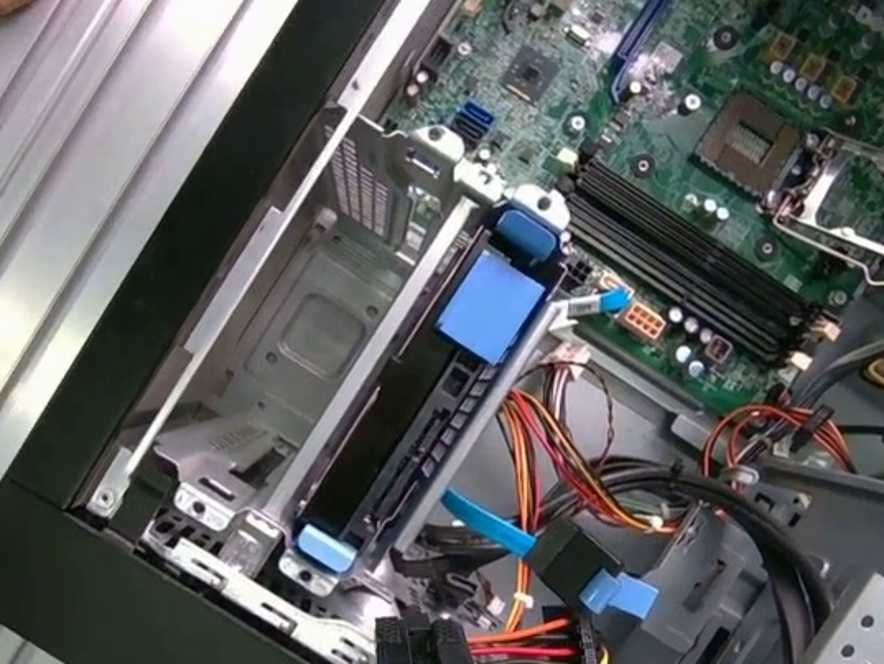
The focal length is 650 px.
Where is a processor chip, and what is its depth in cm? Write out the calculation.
Position in the image: (748, 145)
Endpoints: (713, 120), (785, 168)
Size in the image = sqrt((785 - 713)^2 + (168 - 120)^2) = 87 px
Actual size ≈ 4.2 cm
Depth = focal length * actual size / size in the image = 650 * 4.2 / 87 = 31.4 cm
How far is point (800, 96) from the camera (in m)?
0.320
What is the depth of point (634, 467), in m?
0.295
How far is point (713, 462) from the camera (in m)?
0.331
